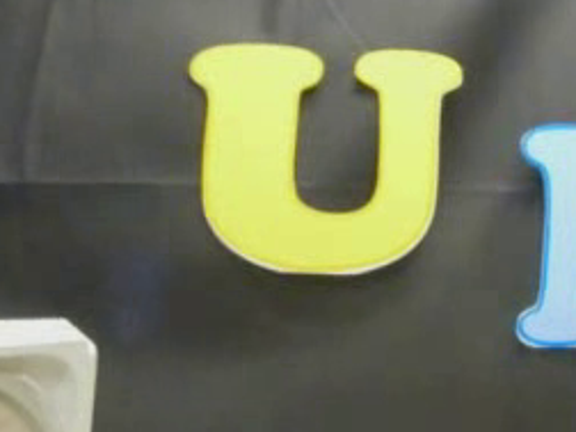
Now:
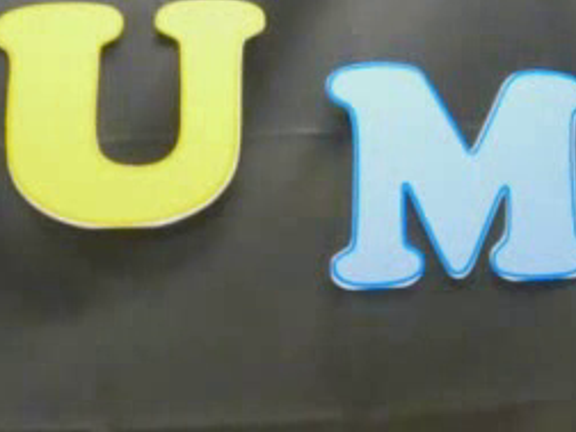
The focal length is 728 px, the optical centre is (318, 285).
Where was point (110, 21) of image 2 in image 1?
[310, 67]
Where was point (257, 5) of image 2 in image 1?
[454, 60]
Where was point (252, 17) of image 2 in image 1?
[450, 71]
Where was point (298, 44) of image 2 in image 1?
[491, 100]
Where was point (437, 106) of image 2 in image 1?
out of view
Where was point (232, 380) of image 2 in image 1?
[413, 429]
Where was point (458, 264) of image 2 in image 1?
out of view
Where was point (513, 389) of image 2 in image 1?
out of view
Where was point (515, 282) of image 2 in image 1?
out of view
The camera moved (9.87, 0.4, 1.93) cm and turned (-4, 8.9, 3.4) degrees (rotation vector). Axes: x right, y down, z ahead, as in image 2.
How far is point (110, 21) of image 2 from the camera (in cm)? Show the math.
In image 1: (310, 67)
Lens distortion: too large to triangulate
Depth ≈ 86.4 cm
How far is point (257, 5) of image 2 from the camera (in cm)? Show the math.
In image 1: (454, 60)
Lens distortion: too large to triangulate
Depth ≈ 89.3 cm
